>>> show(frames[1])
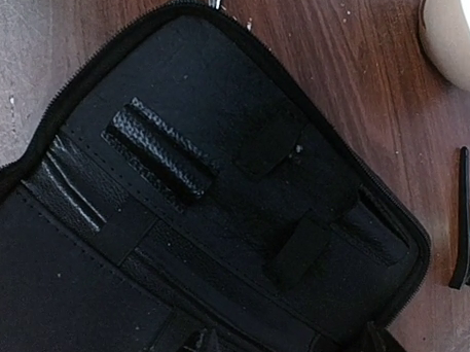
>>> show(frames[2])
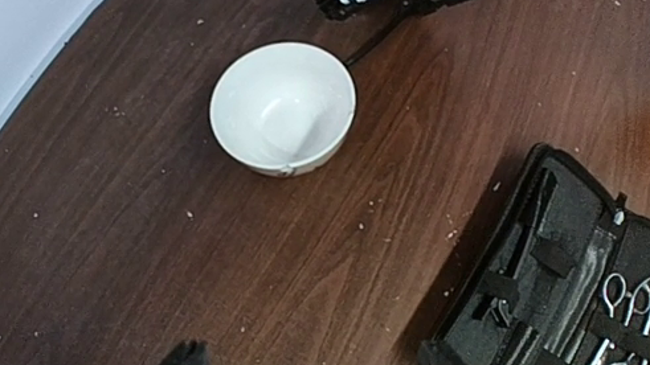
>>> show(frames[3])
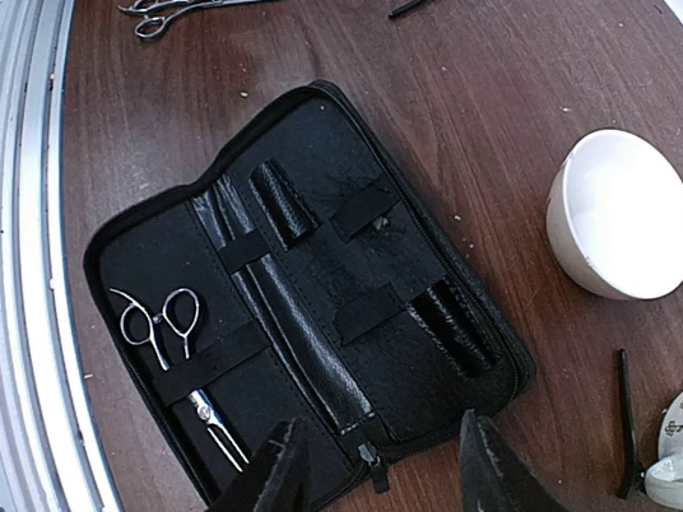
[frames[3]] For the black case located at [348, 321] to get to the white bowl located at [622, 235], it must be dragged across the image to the right.
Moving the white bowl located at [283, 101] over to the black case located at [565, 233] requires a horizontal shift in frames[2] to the right.
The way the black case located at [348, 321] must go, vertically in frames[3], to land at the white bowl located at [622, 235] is up.
